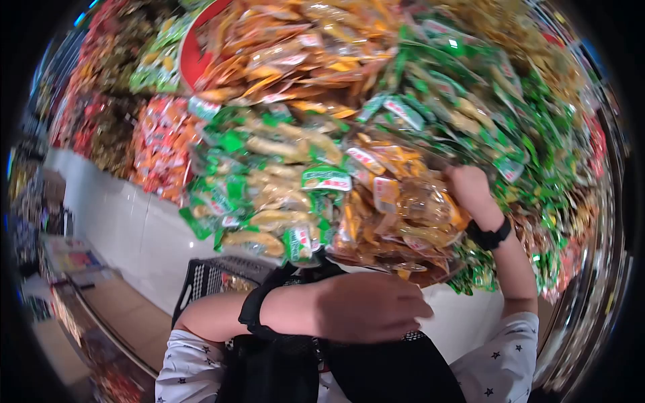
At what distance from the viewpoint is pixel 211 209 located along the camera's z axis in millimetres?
330

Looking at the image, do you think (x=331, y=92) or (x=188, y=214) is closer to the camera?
(x=188, y=214)

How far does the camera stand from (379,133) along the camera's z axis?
0.37 meters

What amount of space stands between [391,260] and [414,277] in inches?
2.52

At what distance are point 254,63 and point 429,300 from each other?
1.71 metres

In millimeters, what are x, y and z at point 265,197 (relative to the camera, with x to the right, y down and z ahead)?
(-92, -10, 326)

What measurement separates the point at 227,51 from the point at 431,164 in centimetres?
48.3

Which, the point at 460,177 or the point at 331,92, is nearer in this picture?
the point at 460,177

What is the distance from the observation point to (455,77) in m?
0.26

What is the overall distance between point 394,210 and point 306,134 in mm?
197

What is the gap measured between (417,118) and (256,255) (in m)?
0.36

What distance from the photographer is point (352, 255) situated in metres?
0.37

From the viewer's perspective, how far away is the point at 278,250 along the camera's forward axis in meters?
0.35

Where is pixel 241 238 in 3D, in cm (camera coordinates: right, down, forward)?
(-14.2, 6.0, 33.5)

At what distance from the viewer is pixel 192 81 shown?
265 millimetres

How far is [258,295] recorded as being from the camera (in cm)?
18.5

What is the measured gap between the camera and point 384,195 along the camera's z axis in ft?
1.16

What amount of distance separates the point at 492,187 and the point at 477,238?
14.3 centimetres

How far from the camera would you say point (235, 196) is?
31.1 cm

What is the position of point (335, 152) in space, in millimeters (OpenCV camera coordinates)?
(20, -82, 327)
